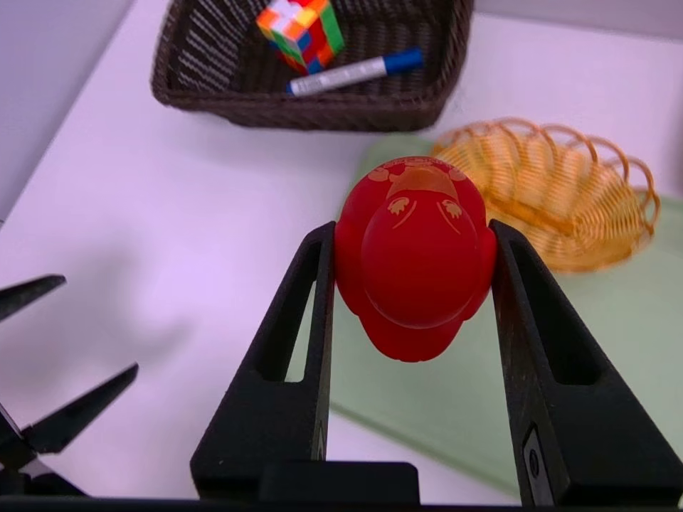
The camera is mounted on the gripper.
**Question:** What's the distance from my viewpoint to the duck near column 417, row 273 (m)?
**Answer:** 0.093m

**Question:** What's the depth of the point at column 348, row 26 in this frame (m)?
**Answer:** 0.517m

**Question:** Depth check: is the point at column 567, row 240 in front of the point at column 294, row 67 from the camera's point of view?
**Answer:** yes

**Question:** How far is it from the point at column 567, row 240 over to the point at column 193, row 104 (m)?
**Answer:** 0.345m

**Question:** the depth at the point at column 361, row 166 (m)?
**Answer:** 0.466m

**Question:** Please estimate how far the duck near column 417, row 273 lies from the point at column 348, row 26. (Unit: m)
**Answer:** 0.497m

